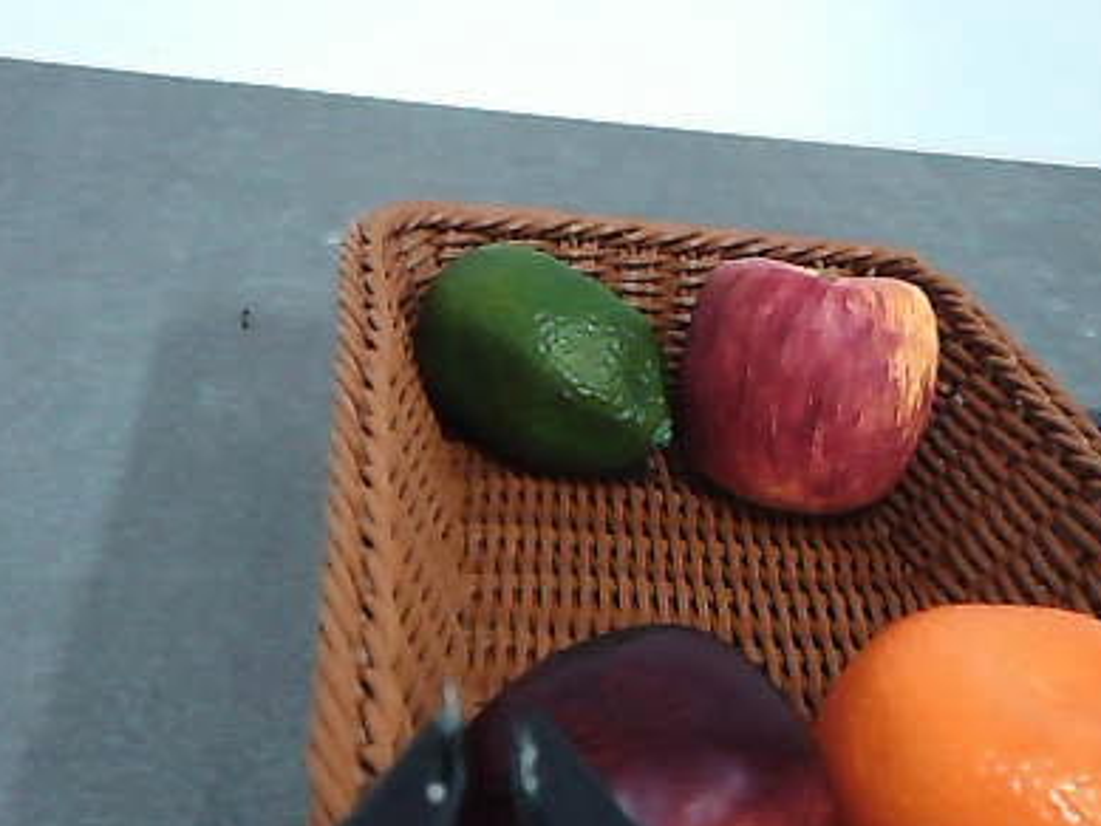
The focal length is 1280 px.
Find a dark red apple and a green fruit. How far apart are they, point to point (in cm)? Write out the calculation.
Dark red apple: pixel (808, 377), depth ~ 33.7 cm
Green fruit: pixel (542, 366), depth ~ 35.0 cm
Gap in the image plane ~ 6.9 cm
Depth gap = 35.0 - 33.7 = 1.3 cm
Straight-line distance = sqrt(gap in the image plane**2 + depth gap**2) = sqrt(6.9**2 + 1.3**2) = 7.0 cm
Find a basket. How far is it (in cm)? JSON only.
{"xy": [474, 564], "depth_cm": 33.7}
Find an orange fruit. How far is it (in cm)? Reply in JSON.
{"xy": [1045, 790], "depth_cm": 21.2}
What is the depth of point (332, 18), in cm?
68.2
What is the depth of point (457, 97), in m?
0.711
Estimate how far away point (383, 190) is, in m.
0.588
